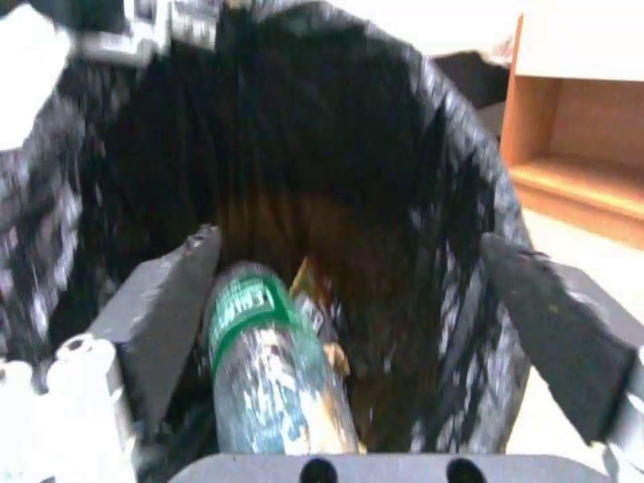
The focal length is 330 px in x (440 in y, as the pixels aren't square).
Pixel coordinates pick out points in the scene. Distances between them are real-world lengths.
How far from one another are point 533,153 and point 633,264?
0.429 meters

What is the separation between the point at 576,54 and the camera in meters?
0.753

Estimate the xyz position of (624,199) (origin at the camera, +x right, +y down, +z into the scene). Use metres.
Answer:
(0.722, -0.077, 0.776)

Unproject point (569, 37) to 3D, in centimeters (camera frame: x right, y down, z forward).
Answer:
(57.7, -36.0, 75.8)

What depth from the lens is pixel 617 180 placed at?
86.0 cm

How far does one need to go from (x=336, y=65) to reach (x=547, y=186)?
2.874 feet

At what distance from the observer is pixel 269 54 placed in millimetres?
244

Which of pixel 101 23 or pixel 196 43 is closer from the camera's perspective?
pixel 101 23

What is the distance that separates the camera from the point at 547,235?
2.664 feet

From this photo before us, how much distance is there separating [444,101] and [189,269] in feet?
0.594

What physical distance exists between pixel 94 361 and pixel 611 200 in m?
1.029

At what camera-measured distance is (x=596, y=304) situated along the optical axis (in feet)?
0.252

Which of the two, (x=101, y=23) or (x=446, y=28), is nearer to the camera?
(x=101, y=23)

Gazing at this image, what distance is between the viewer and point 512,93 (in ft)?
2.940

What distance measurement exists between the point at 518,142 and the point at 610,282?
428mm

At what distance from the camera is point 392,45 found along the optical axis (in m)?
0.226

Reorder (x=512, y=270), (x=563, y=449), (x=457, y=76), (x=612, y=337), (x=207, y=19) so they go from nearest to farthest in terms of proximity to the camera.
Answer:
(x=612, y=337), (x=512, y=270), (x=207, y=19), (x=563, y=449), (x=457, y=76)

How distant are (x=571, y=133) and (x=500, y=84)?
0.270m

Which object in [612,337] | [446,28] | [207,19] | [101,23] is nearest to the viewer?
[612,337]

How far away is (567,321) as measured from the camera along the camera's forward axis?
0.080 meters

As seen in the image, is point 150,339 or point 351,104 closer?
point 150,339

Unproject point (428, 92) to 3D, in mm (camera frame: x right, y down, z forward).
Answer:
(71, -75, 218)

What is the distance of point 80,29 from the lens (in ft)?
0.563
